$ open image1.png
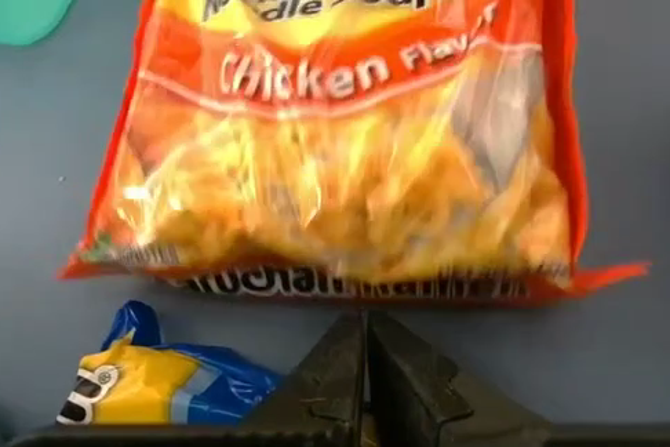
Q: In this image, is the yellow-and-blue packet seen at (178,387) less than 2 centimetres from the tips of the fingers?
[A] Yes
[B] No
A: B
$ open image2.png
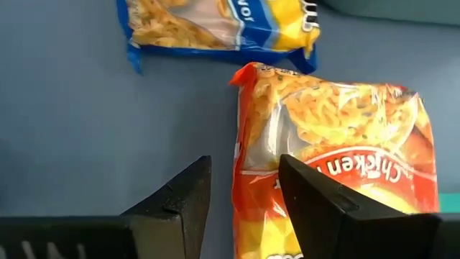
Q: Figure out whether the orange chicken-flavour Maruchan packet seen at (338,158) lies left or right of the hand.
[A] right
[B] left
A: A
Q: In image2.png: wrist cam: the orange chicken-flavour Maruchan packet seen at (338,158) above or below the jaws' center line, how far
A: 0.5 centimetres up
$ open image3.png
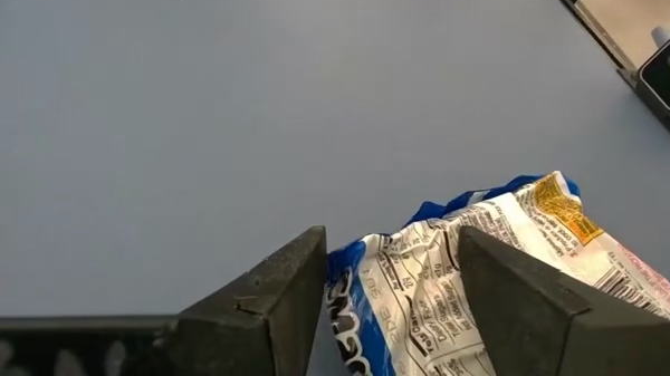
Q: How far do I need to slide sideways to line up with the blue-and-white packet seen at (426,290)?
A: 0.7 centimetres right
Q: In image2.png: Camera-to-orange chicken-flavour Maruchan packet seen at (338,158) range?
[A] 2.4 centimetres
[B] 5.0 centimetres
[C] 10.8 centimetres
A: C
